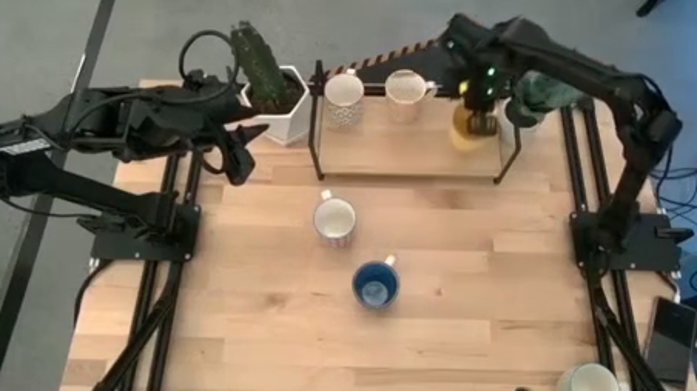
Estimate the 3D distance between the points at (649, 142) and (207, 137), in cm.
62.7
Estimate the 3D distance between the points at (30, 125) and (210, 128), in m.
0.221
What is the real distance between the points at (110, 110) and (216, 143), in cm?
14.6
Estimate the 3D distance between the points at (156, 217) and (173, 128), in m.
0.398
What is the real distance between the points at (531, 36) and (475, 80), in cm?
14.7
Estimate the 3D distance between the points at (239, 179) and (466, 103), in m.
0.472
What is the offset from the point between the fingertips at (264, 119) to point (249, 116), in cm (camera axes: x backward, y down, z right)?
0.6, -0.4, -2.3
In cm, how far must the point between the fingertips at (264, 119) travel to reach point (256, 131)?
4.1
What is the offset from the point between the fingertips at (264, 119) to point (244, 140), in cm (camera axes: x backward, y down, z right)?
7.4, 3.9, -1.2
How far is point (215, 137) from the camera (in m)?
0.693
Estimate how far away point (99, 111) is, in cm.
59.2
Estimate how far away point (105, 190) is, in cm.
84.9
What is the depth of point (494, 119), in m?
0.911
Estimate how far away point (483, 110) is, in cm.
92.1
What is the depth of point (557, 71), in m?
0.733
